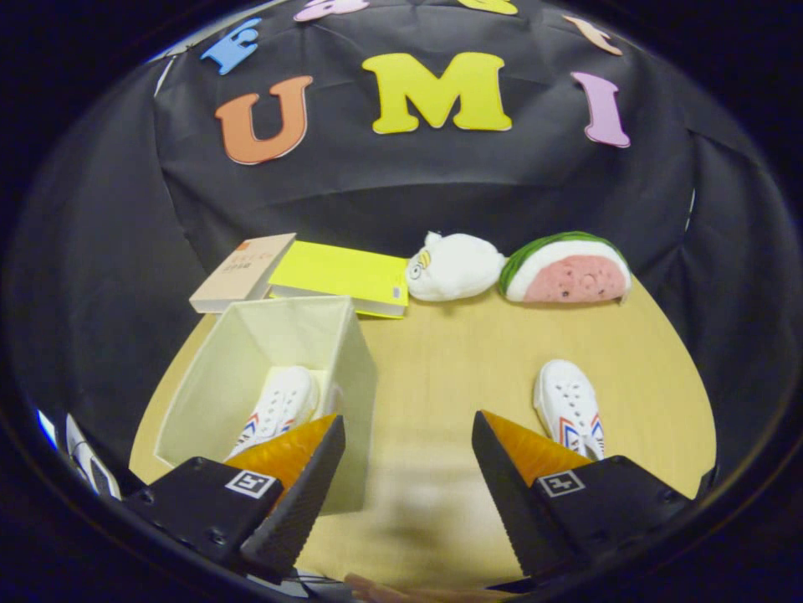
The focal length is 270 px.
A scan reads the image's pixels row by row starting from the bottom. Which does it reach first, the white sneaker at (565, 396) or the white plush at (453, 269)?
the white sneaker
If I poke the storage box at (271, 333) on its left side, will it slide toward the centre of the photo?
yes
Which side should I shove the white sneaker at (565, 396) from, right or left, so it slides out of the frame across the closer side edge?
left
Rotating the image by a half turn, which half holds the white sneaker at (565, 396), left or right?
left
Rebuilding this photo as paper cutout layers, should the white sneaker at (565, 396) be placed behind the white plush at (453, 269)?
no
